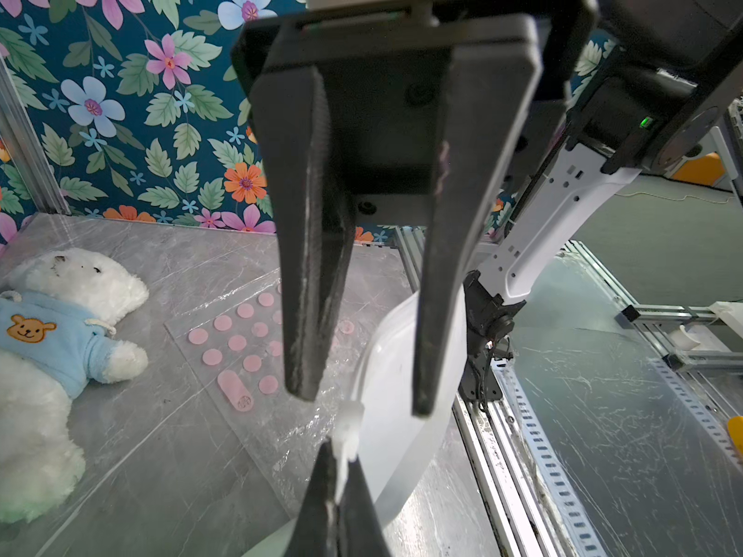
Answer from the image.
Prompt: how far forward along the tool axis is the white bear relative to the finger tips
Response: 20.4cm.

Prompt: to reach the white bear do the jaws go right?
Response: No.

